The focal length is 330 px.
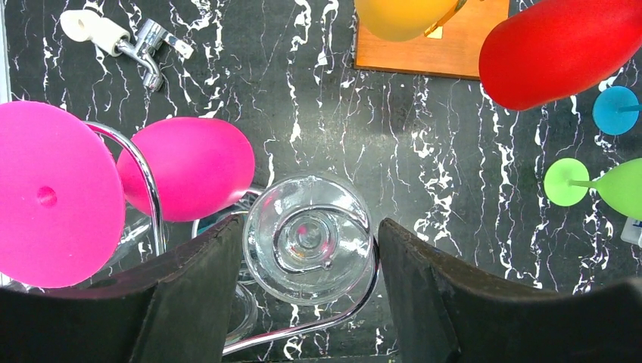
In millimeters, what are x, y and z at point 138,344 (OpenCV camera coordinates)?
(-34, 31, 62)

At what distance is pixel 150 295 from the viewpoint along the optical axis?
0.066 metres

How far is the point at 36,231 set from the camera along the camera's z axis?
0.134 metres

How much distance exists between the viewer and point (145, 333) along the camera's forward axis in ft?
0.210

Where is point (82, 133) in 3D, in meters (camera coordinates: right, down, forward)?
(-0.088, -0.019, 0.123)

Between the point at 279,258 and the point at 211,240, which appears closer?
the point at 211,240

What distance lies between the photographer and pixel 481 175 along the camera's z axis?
49.5cm

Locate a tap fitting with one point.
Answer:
(144, 46)

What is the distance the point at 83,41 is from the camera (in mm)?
437

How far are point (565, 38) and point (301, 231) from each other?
0.231m

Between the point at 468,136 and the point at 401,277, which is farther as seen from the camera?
the point at 468,136

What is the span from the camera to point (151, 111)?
0.452m

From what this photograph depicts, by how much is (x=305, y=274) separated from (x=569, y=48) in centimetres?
24.0

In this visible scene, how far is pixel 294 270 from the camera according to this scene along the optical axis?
0.474ft

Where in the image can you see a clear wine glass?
(308, 238)

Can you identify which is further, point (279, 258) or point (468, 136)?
point (468, 136)

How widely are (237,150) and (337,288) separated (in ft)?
0.512

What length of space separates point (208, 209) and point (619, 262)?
2.127 feet

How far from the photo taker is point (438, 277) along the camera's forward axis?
8.0 centimetres

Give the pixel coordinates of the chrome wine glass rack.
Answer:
(144, 173)
